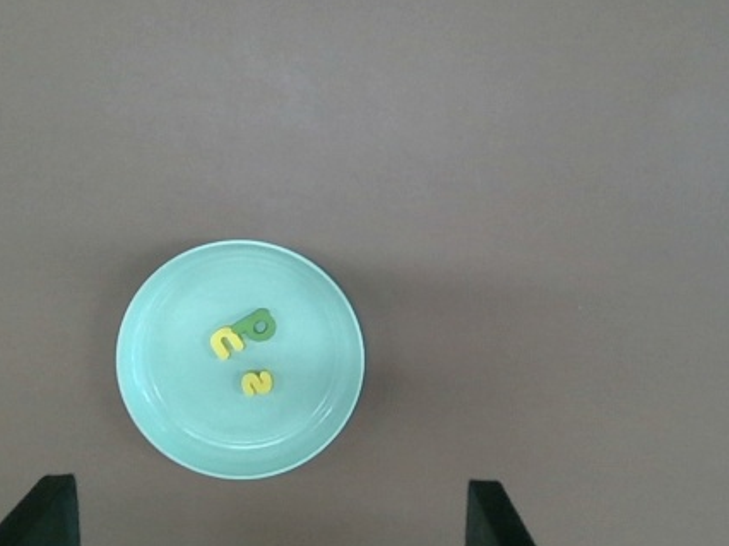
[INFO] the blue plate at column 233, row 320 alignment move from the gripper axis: 5.9 centimetres left, 3.9 centimetres down
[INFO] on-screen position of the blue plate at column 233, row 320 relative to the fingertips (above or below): above
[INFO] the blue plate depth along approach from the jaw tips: 38.6 centimetres
